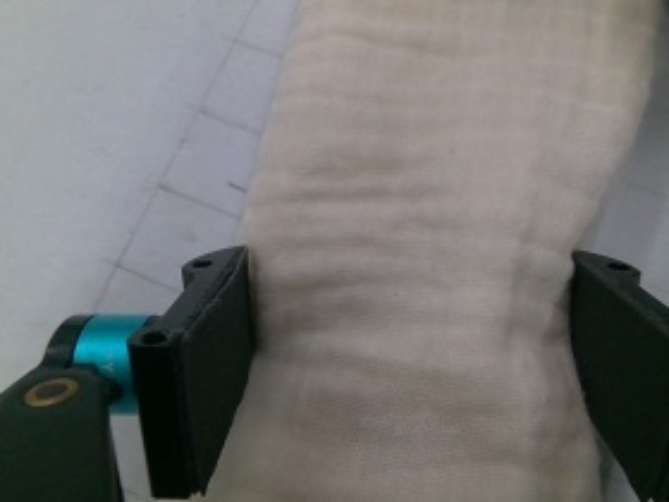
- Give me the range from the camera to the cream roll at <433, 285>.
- 8.2 cm.
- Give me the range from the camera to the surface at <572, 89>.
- 8.9 cm.
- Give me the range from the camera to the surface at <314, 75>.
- 9.3 cm.
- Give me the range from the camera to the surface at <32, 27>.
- 13.0 cm.
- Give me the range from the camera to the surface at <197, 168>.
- 11.9 cm.
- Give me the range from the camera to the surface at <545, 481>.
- 7.4 cm.
